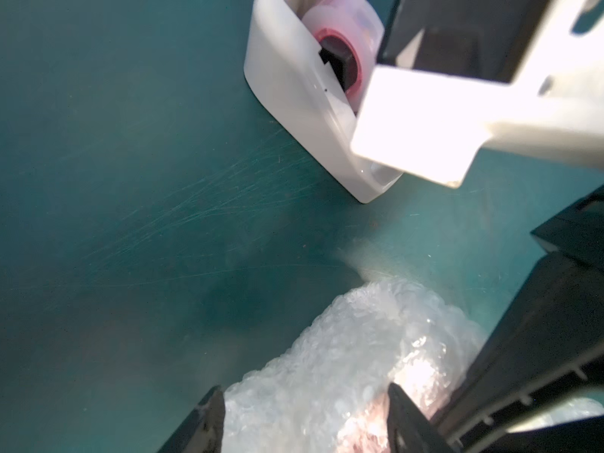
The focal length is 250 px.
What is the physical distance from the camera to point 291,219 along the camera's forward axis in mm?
166

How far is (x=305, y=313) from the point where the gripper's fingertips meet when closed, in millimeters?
73

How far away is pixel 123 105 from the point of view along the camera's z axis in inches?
5.77

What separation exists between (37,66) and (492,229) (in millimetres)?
311

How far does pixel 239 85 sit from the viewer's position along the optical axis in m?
0.160

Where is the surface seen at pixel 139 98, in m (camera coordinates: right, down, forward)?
(-0.093, -0.069, 0.148)

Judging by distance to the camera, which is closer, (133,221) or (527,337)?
(527,337)

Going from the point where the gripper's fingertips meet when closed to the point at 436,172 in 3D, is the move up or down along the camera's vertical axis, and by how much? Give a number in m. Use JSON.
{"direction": "up", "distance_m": 0.064}

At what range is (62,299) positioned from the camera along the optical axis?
13.8cm

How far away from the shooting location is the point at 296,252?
0.546 ft

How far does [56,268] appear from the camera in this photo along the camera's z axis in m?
0.138

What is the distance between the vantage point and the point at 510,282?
0.205 metres

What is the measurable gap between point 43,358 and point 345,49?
0.708 feet

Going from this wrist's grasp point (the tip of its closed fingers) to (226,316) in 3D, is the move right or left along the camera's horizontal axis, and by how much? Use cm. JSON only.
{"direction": "left", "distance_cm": 4.8}

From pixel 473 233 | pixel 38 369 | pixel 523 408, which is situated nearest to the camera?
pixel 523 408

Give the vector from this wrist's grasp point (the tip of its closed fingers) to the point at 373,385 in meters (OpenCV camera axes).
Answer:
(0.029, 0.011, 0.012)

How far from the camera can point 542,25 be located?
48 mm

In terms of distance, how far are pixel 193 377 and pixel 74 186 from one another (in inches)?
4.77

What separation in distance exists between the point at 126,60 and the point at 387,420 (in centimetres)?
20.8

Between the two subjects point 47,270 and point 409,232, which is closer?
point 47,270

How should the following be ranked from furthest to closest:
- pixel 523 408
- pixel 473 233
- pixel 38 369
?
pixel 473 233 → pixel 38 369 → pixel 523 408

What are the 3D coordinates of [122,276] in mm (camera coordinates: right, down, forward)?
(-102, 27, 145)

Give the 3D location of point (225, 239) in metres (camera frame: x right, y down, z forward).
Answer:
(-0.047, 0.008, 0.157)

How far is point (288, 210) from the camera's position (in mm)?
166

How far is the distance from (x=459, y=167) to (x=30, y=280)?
0.656ft

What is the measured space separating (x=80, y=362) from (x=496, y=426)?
0.649 ft

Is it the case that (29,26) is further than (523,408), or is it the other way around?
(29,26)
